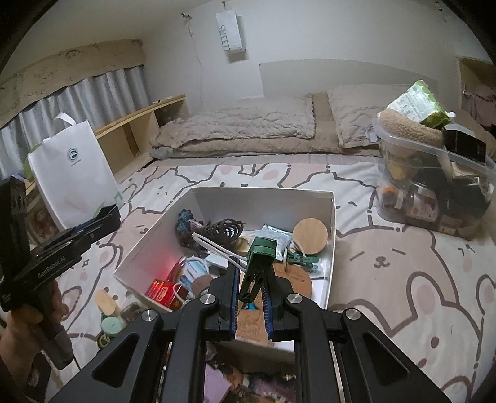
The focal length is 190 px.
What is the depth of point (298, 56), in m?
0.791
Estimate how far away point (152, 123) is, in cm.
93.9
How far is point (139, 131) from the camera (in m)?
0.999
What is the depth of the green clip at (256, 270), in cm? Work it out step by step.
Real size ~ 1.1 cm
Edge pixels: (245, 268), (267, 273)
Size in pixels = sqrt((267 - 245)**2 + (273 - 268)**2) = 23 px
Distance from the camera = focal length * real size / size in pixels = 190 * 1.1 / 23 = 9.1 cm
